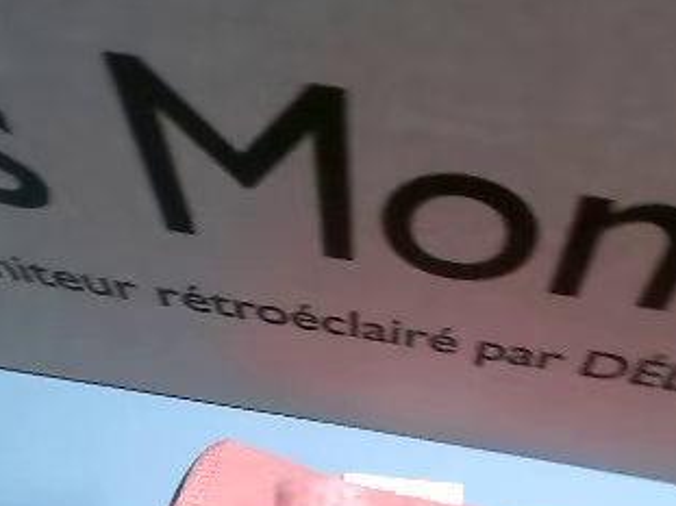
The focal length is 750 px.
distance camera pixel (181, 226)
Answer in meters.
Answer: Maybe 0.143 meters.
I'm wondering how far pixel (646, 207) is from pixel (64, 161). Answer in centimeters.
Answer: Around 9.6 centimeters, point to point.
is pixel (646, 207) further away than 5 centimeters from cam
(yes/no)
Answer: Yes
